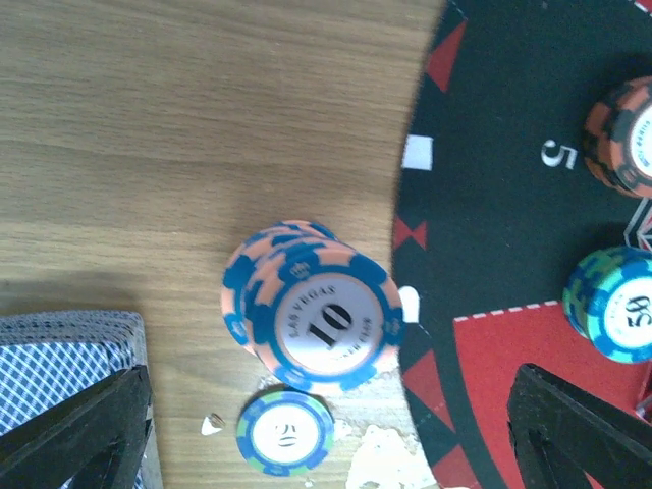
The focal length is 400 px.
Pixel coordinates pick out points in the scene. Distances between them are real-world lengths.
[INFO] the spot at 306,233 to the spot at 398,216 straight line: 0.042 m.
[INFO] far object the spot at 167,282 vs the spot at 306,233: The spot at 167,282.
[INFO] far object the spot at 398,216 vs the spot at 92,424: The spot at 398,216.
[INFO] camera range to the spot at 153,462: 0.148 m.
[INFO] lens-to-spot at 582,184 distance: 0.153 m.
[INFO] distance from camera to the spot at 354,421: 0.167 m.
